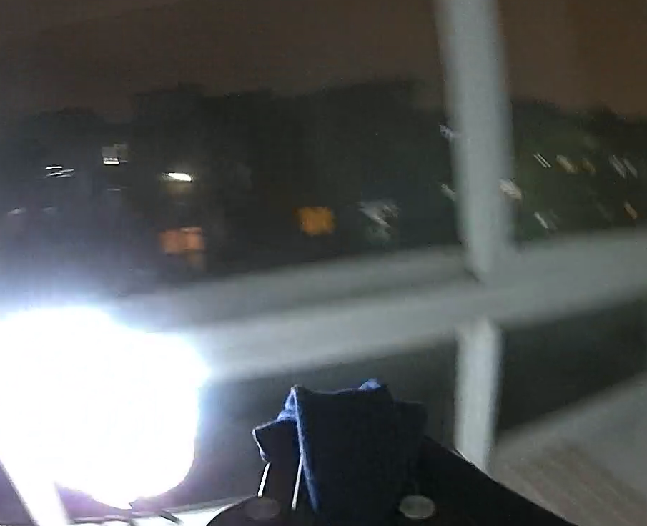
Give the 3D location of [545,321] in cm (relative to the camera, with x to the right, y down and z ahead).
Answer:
(45.6, 11.4, 82.2)

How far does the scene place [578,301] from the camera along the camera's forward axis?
0.811 meters

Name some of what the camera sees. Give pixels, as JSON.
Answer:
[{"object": "dark navy garment", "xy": [353, 437]}]

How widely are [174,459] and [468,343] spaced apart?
53.8cm

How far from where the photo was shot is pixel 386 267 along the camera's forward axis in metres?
0.730

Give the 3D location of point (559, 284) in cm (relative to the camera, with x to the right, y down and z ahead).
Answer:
(47.4, 3.5, 79.9)

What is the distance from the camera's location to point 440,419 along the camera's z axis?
2.646 ft

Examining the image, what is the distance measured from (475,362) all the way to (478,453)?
8.80 inches

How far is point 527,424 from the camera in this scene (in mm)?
874

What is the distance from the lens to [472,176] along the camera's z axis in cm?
74.1

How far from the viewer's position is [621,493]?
0.645 metres

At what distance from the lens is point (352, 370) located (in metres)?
0.738

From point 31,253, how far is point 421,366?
2.306 ft

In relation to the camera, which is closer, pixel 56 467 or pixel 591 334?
pixel 56 467

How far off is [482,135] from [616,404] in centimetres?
79.3

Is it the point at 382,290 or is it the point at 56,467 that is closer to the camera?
the point at 56,467

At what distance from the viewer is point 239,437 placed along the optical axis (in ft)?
2.356
